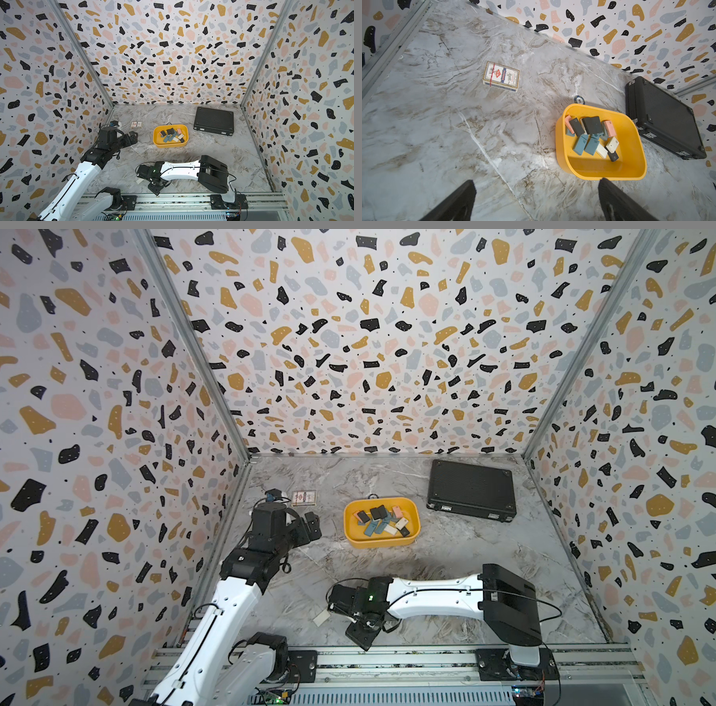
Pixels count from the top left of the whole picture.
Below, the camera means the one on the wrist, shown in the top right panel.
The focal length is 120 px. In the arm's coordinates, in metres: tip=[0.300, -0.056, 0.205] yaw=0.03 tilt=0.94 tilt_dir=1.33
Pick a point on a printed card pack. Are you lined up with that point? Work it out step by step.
Printed card pack: at (501, 76)
Going straight down, the gripper lands at: (505, 178)
Error right in the picture ≈ -0.036 m
Error up in the picture ≈ 0.224 m
Picture right, in the arm's axes = (cos(yaw), sin(yaw)) = (cos(0.03), sin(0.03)) = (1.000, 0.030)
Picture up, in the arm's axes = (-sin(yaw), cos(yaw)) = (-0.030, 1.000)
Move = error right * picture right + error up * picture up = -0.036 * (1.000, 0.030) + 0.224 * (-0.030, 1.000) = (-0.043, 0.223) m
New position = tip + move = (0.300, -0.056) + (-0.043, 0.223) = (0.257, 0.167) m
Distance to move = sqrt((-0.043)^2 + 0.223^2) = 0.227 m
Lined up (within 0.02 m)? 0.227 >= 0.02, so no
